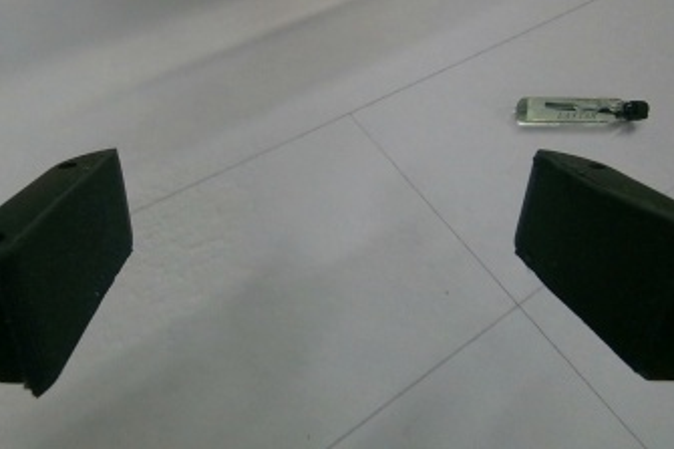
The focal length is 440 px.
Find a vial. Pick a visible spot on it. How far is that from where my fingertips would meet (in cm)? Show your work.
Where the fingertips would meet: pixel (315, 188), depth ≈ 10.8 cm
Vial: pixel (580, 111), depth ≈ 17.5 cm
Ahead = object depth − fingertip depth = 17.5 − 10.8 = 6.7 cm
Right of the fingertips ≈ 11.0 cm
Down from the fingertips ≈ -3.4 cm
Total distance = √(ahead² + right² + down²) = √(6.7² + 11.0² + (-3.4)²) = 13.3 cm
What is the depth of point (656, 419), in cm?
12.5
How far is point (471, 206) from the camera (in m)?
0.16
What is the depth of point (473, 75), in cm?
19.1
